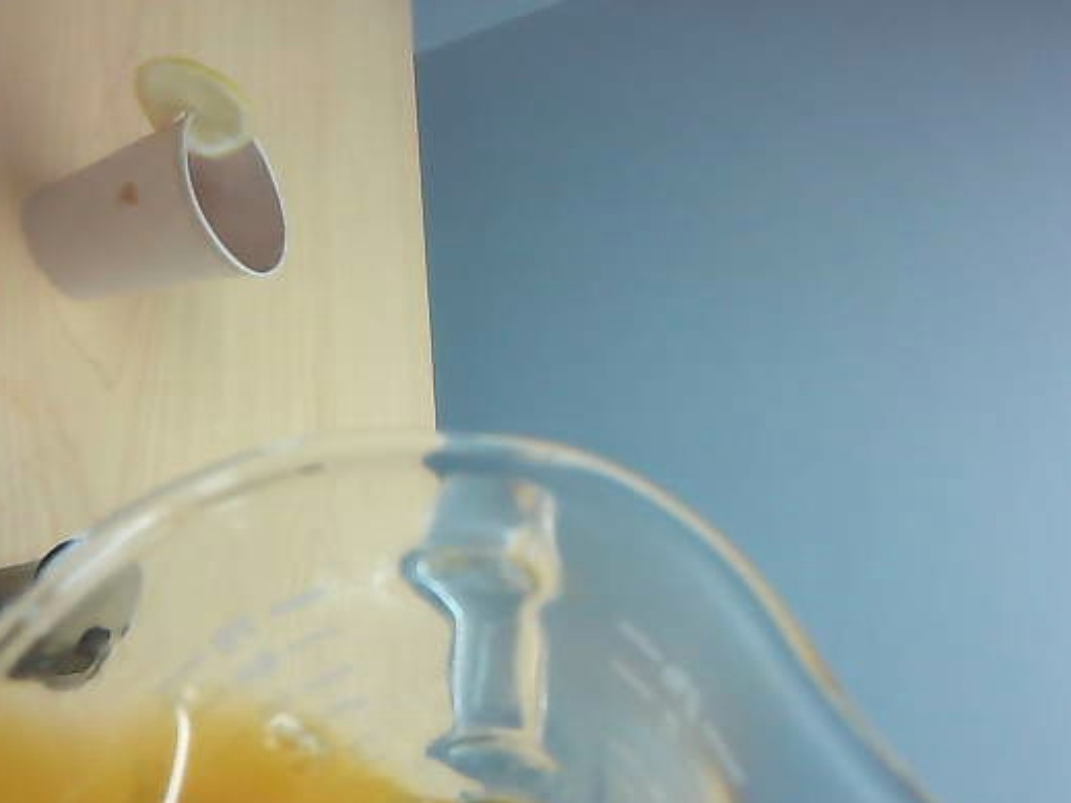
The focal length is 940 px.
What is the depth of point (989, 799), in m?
1.327
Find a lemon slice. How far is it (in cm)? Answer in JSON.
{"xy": [174, 87], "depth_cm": 38.3}
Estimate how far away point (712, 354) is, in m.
1.660
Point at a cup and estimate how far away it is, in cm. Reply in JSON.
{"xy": [159, 215], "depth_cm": 38.9}
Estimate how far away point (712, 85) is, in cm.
183.2
